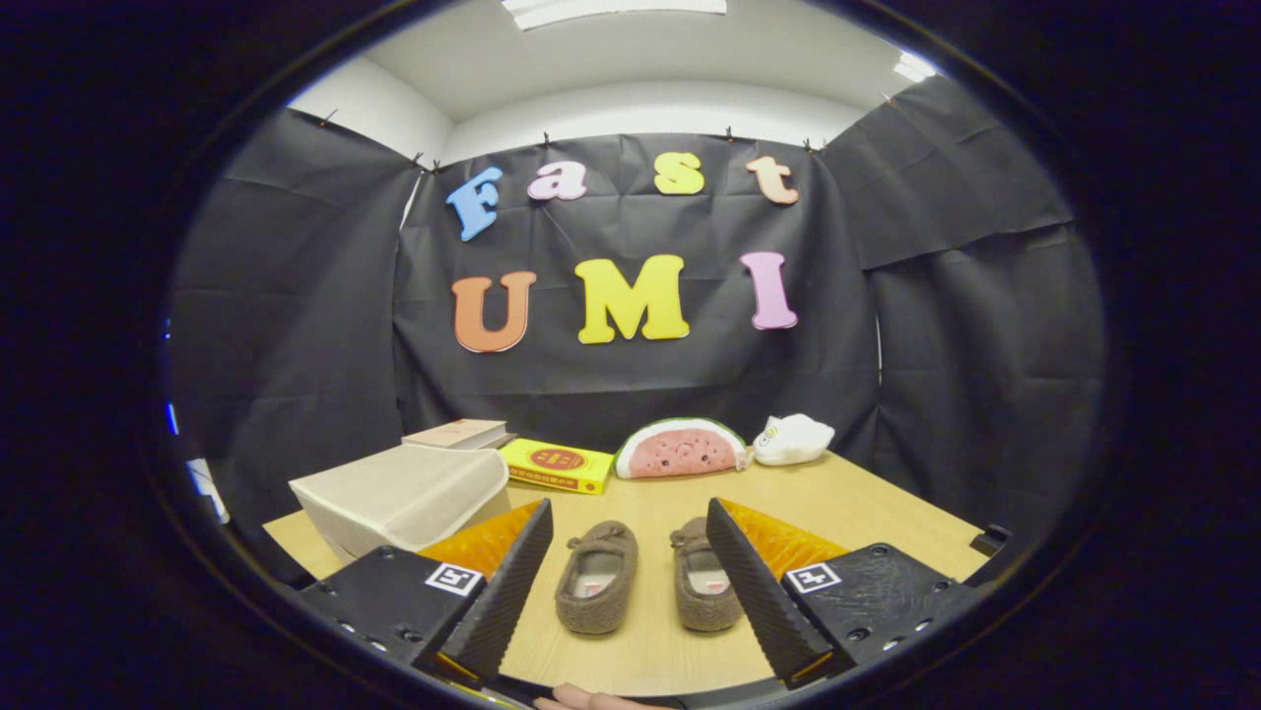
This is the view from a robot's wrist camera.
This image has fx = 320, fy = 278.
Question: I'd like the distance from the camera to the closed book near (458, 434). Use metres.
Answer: About 0.667m

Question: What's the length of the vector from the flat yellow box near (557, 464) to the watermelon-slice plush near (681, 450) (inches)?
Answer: About 10.8in

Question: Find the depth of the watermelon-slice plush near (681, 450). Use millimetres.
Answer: About 666mm

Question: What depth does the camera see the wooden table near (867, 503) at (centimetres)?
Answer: About 41.4cm

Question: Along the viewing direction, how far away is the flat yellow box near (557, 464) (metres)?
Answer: About 0.640m

